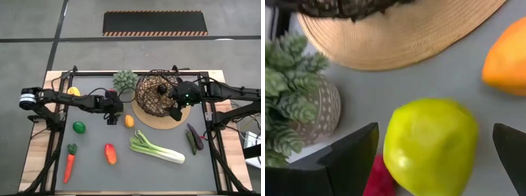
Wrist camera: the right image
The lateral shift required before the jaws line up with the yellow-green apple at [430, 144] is 4 mm to the left.
